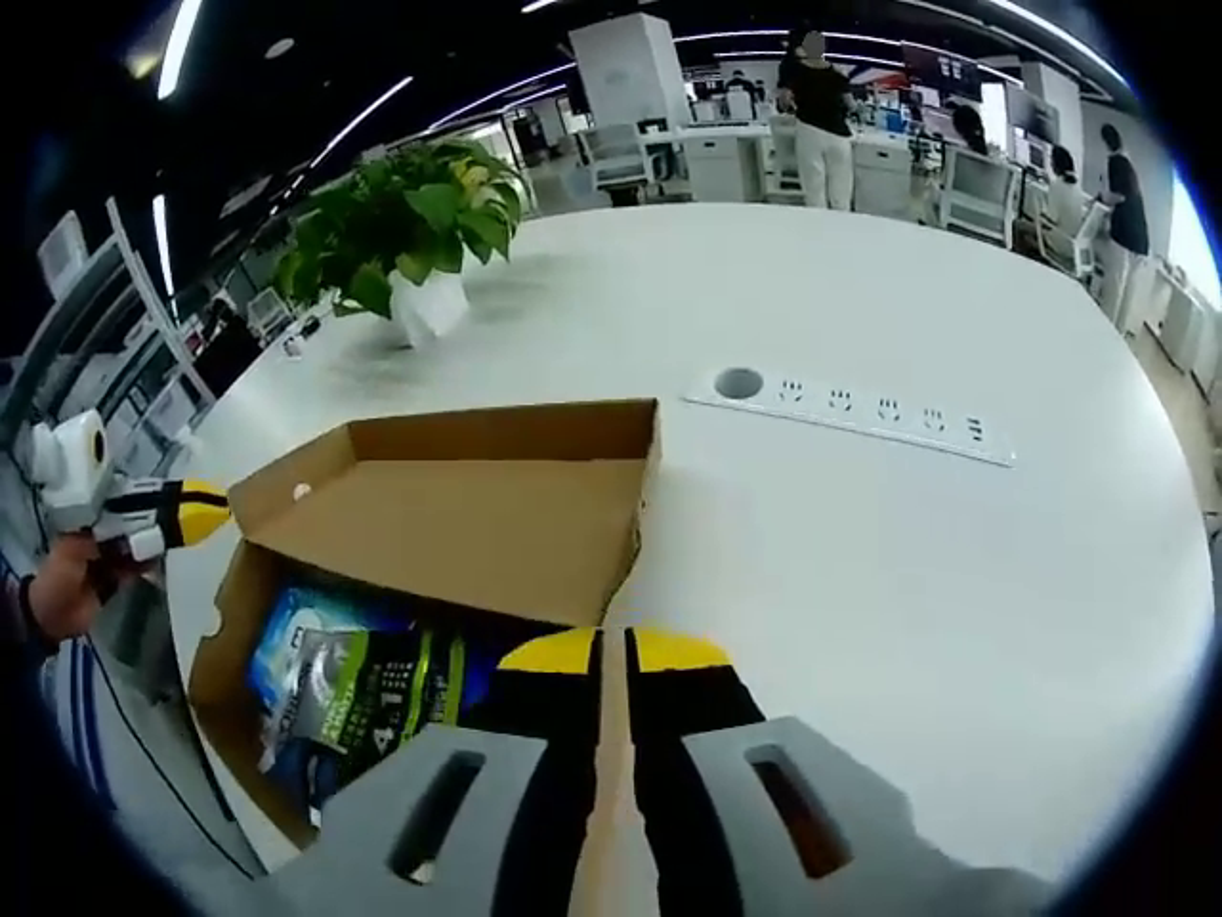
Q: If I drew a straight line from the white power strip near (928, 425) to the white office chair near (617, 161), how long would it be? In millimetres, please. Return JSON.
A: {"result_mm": 3120}
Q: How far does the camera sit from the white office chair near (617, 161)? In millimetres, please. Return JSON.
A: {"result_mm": 2475}
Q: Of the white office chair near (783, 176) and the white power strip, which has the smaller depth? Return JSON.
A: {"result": "white power strip"}
